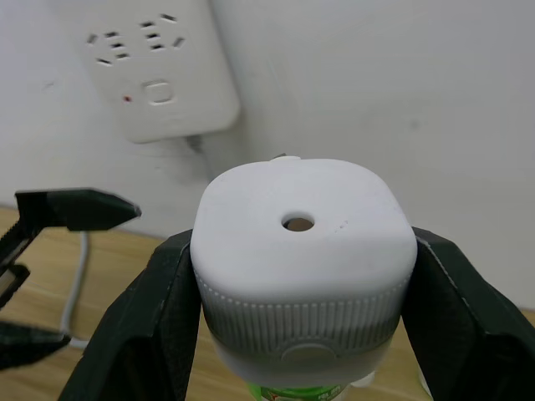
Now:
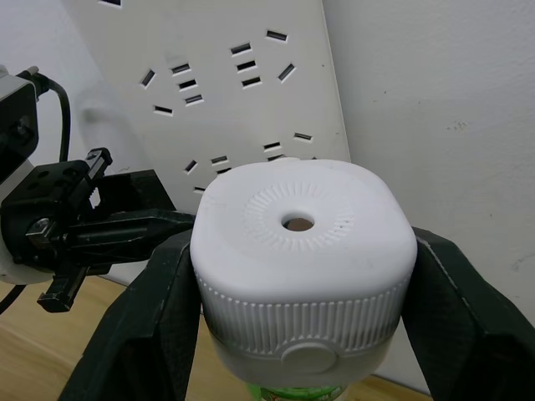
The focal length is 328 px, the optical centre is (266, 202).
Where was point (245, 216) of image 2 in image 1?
moved
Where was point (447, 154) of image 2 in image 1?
[301, 23]
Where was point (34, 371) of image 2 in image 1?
out of view
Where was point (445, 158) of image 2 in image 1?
[300, 27]
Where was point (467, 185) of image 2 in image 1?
[321, 52]
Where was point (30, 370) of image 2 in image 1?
out of view
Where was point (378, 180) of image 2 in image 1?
on the gripper
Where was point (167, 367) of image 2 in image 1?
on the gripper
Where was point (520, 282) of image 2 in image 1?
[377, 142]
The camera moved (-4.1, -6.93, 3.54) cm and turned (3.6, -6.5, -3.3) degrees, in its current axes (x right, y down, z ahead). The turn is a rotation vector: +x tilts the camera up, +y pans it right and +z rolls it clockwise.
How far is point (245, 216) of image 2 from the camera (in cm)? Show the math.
In image 1: it moved, so can't triangulate
Depth by eye ≈ 8.5 cm
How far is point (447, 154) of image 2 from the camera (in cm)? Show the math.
In image 1: (301, 23)
Lens distortion: small
Corrected for the turn = (301, 23) rotated by (-3.6, 6.5, 3.3) degrees = (347, 49)
Parallax in y = 49 − 154 = -105 px
Pixels from centre = 49 − 202 = -153 px
Depth = (focal length × move down − pixels from centre × move ahead) ÷ parallax = (328 × (-6.93) − (-153) × 3.54) ÷ (-105) = (-2273.04 − (-541.62)) ÷ (-105) = -1731.42 ÷ (-105) = 16.5 cm
